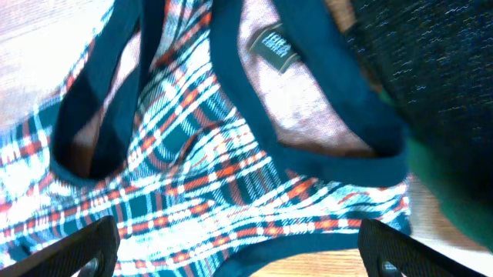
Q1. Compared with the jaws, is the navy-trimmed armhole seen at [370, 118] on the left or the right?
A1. right

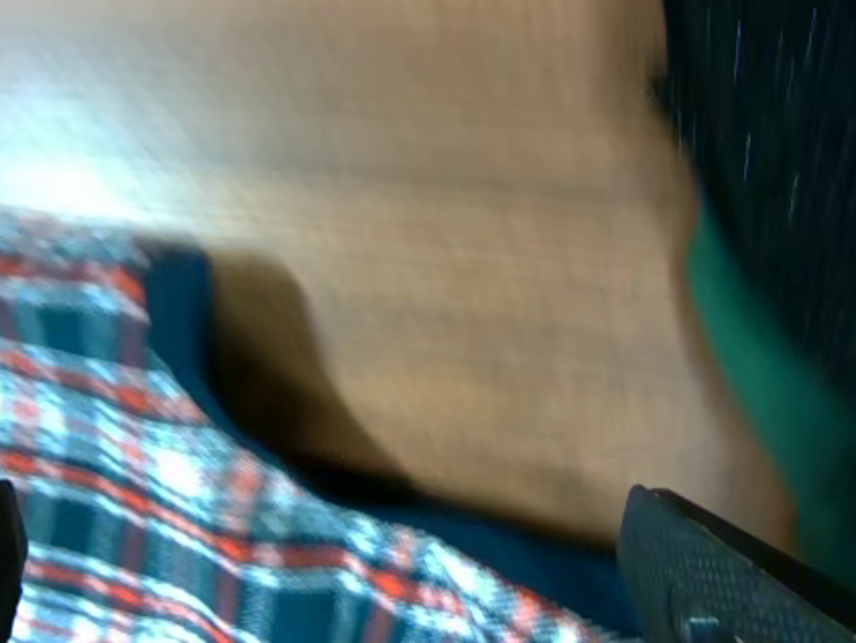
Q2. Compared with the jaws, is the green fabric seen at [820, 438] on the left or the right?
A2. right

